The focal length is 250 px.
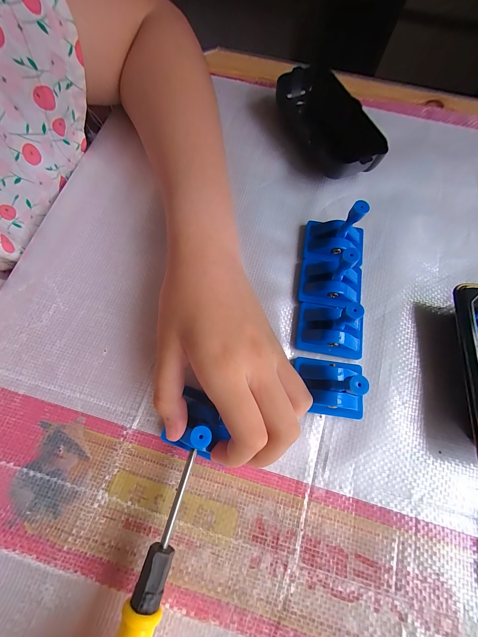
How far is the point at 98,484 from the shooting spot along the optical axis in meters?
0.147

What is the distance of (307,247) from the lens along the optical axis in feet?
0.632

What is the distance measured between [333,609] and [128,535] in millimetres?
115

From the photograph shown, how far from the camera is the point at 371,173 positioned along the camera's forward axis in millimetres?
212

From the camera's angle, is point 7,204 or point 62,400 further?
point 7,204

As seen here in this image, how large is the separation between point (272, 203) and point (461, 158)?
0.183 metres

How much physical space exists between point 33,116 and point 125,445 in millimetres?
229

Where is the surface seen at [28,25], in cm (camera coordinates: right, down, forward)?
(-12.2, -17.0, 14.6)

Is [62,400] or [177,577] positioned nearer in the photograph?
[177,577]

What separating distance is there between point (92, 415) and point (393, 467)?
18.8cm

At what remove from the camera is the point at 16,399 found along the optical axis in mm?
160

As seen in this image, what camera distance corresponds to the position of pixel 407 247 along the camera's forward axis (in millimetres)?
199

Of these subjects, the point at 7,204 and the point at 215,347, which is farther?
the point at 7,204

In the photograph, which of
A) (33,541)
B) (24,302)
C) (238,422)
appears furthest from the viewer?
(24,302)

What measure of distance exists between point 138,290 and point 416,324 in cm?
20.3

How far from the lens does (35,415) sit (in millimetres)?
158

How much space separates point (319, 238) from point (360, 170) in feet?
0.251

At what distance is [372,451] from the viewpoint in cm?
15.5

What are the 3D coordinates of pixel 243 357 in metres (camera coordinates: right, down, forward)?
(0.002, 0.020, 0.127)

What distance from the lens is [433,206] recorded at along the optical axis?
213 millimetres

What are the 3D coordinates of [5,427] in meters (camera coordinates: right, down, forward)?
(-0.143, 0.067, 0.155)

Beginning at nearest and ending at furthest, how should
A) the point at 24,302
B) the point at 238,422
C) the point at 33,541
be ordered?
the point at 238,422 < the point at 33,541 < the point at 24,302

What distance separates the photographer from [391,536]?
0.465ft
